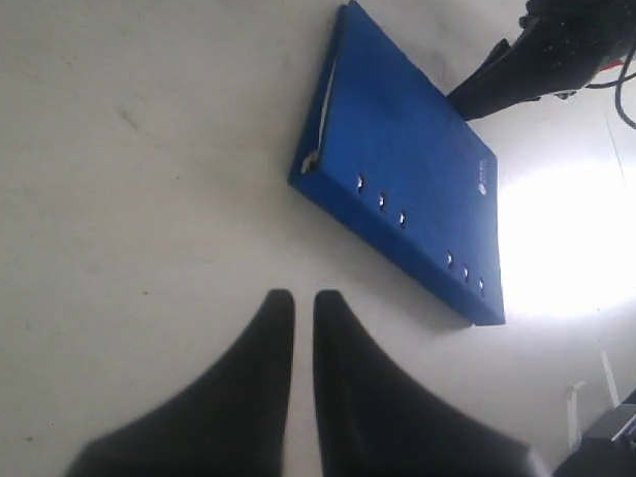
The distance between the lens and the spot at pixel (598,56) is 320 millimetres.
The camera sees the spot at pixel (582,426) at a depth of 405 millimetres.
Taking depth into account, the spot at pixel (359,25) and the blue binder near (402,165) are 93 millimetres apart.
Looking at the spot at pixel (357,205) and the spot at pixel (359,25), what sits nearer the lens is the spot at pixel (357,205).
